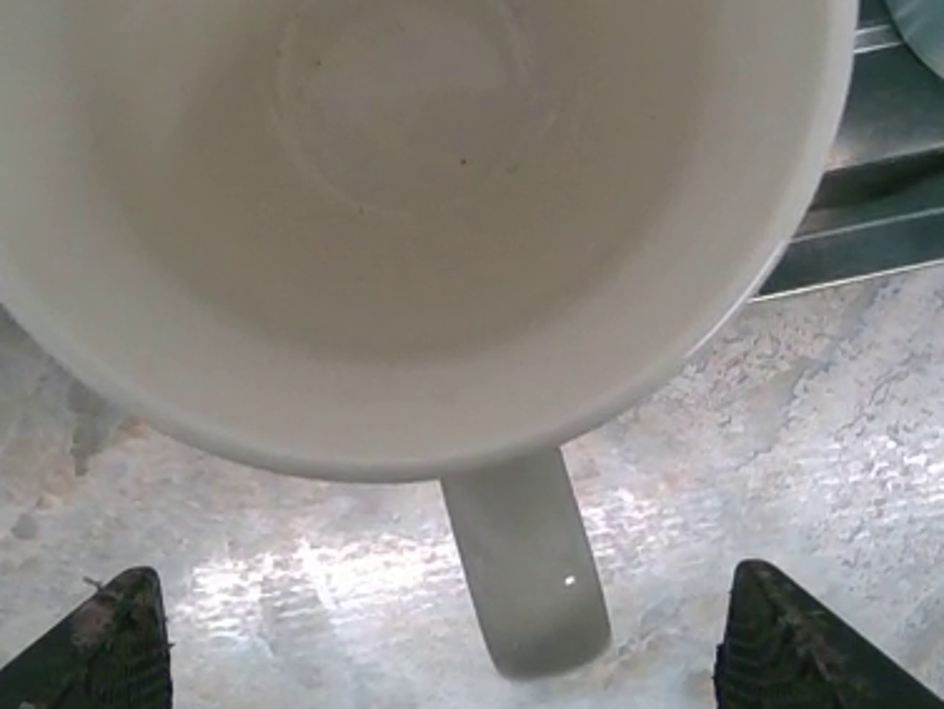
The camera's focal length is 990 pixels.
**Question:** Along the direction of approach, how far does the glossy white cup seen at <386, 51> lie ahead of the tips? Measure in cm.
**Answer:** 9.8 centimeters

**Question:** How far apart sideways are the gripper tips and the glossy white cup seen at <386, 51>, and in what direction? Measure in cm.
**Answer:** left 0.9 centimeters

**Question:** wrist camera: gripper needs up or down to point at the glossy white cup seen at <386, 51>?
**Answer:** up

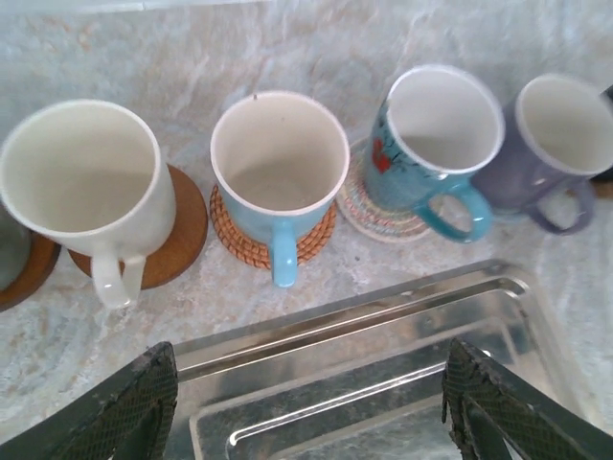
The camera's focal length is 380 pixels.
**Question:** Along the direction of approach, how far does the brown coaster seen at <184, 227> lie ahead of the tips? Measure in cm.
**Answer:** 19.8 centimeters

**Question:** How far apart sideways are the gripper tips and the light blue cup seen at <279, 172>, and in what direction? Measure in cm.
**Answer:** left 2.5 centimeters

